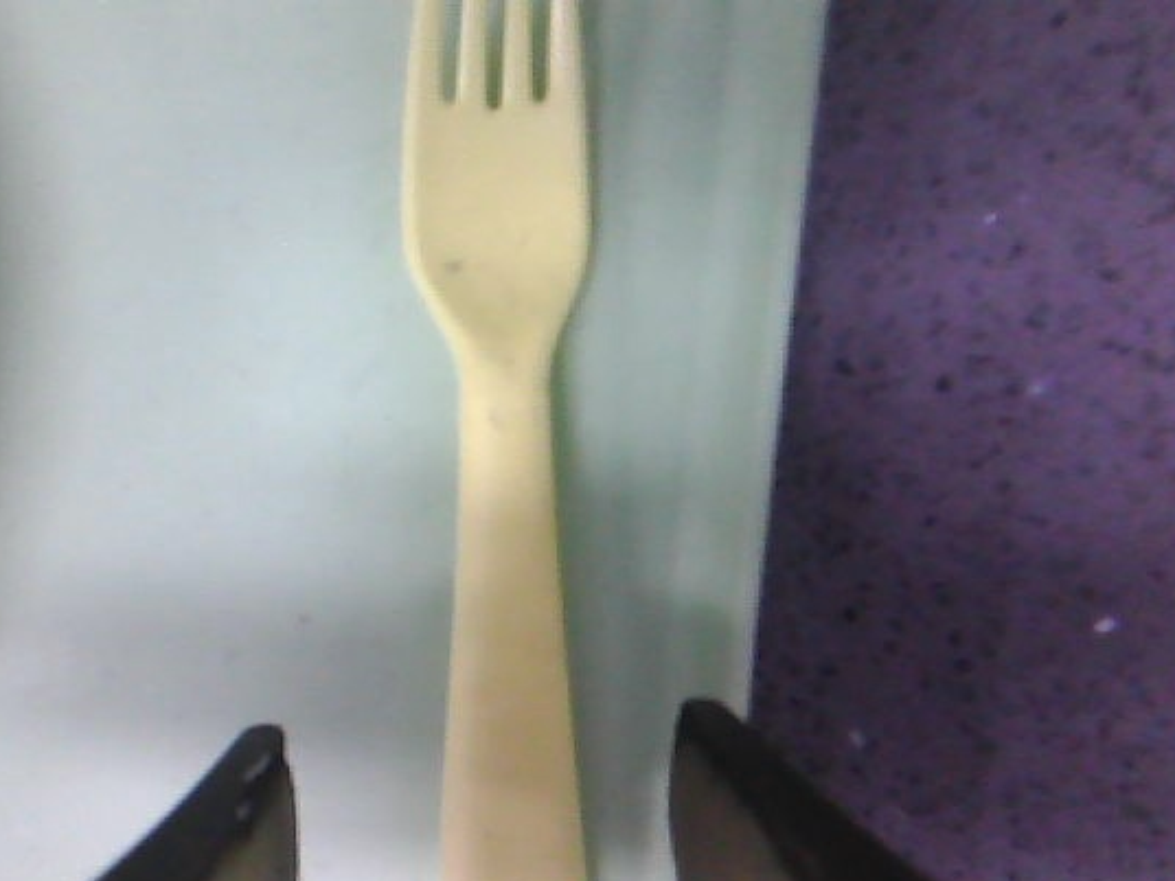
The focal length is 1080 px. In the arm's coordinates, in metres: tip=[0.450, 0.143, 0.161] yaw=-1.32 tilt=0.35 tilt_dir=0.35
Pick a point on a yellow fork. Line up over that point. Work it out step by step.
Yellow fork: pixel (496, 218)
Where the gripper would land: (507, 720)
Offset right in the image ≈ 0.000 m
Offset up in the image ≈ 0.070 m
Image right, in the arm's axes = (cos(yaw), sin(yaw)) = (cos(-1.32), sin(-1.32)) = (0.248, -0.969)
Image up, in the arm's axes = (-sin(yaw), cos(yaw)) = (0.969, 0.248)
Move = offset right · image right + offset up · image up = 0.000 · (0.248, -0.969) + 0.070 · (0.969, 0.248) = (0.068, 0.017) m
Goal = tip + move = (0.450, 0.143) + (0.068, 0.017) = (0.518, 0.160) m
Distance to move = √(0.068² + 0.017²) = 0.070 m
Lined up already (within 0.02 m)? 0.070 ≥ 0.02, so no
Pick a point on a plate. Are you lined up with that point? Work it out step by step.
Plate: pixel (145, 527)
Where the gripper would land: (507, 720)
Offset right in the image ≈ -0.051 m
Offset up in the image ≈ 0.028 m
Image right, in the arm's axes = (cos(yaw), sin(yaw)) = (cos(-1.32), sin(-1.32)) = (0.248, -0.969)
Image up, in the arm's axes = (-sin(yaw), cos(yaw)) = (0.969, 0.248)
Move = offset right · image right + offset up · image up = -0.051 · (0.248, -0.969) + 0.028 · (0.969, 0.248) = (0.014, 0.056) m
Goal = tip + move = (0.450, 0.143) + (0.014, 0.056) = (0.464, 0.199) m
Distance to move = √(0.014² + 0.056²) = 0.058 m
Lined up (within 0.02 m)? 0.058 ≥ 0.02, so no
